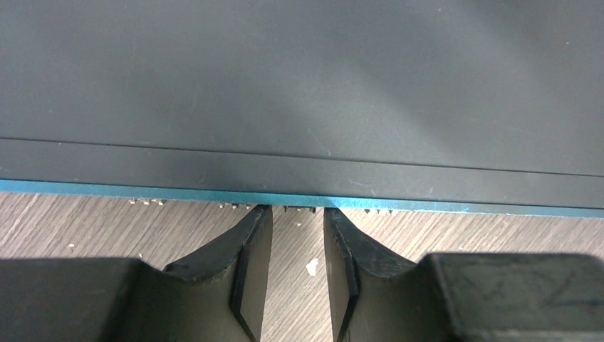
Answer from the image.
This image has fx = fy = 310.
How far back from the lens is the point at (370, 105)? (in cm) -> Around 12.6 centimeters.
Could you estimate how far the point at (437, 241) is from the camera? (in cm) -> Around 18.6 centimeters.
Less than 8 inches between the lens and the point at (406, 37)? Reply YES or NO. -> YES.
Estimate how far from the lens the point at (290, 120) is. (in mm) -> Around 124 millimeters.
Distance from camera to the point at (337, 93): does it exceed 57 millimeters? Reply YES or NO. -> YES.
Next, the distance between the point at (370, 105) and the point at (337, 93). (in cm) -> Around 1.5 centimeters.
